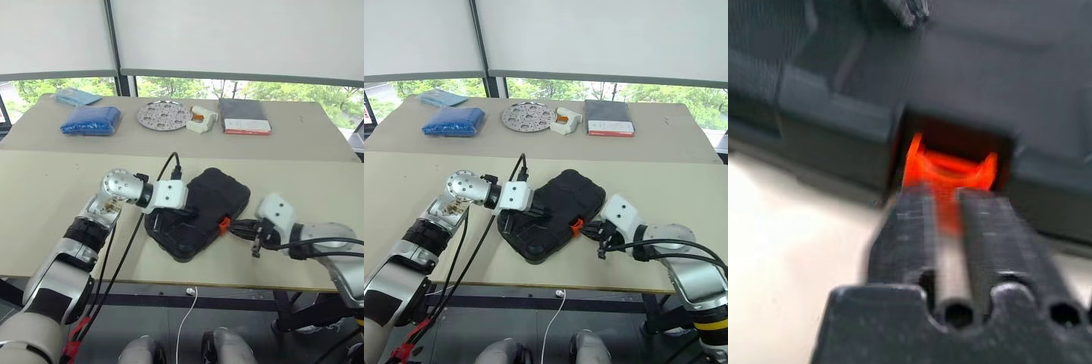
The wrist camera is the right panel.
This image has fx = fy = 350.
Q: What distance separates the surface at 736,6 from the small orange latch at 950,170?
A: 9.6 cm.
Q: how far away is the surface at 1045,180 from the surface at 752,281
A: 11.3 cm.
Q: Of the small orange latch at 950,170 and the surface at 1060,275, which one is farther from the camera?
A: The small orange latch at 950,170.
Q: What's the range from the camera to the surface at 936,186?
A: 10.7 cm.
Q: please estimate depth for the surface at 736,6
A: 12.6 cm.
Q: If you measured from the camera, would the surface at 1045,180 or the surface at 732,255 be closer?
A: The surface at 1045,180.
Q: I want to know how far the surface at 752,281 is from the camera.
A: 13.6 cm.
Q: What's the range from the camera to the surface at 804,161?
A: 13.1 cm.
